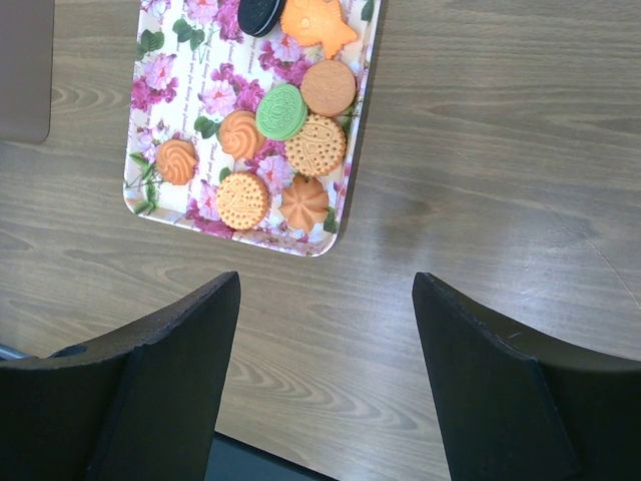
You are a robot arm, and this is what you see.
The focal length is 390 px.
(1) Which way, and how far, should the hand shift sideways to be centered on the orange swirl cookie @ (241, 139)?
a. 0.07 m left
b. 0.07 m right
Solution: a.
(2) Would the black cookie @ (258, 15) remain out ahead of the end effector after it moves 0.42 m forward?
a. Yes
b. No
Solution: b.
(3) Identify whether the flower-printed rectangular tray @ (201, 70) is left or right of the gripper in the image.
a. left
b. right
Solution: a.
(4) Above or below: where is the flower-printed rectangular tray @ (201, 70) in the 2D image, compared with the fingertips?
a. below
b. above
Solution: b.
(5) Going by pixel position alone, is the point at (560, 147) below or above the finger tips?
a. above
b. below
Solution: a.
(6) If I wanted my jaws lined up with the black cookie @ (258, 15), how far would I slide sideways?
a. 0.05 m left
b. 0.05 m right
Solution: a.
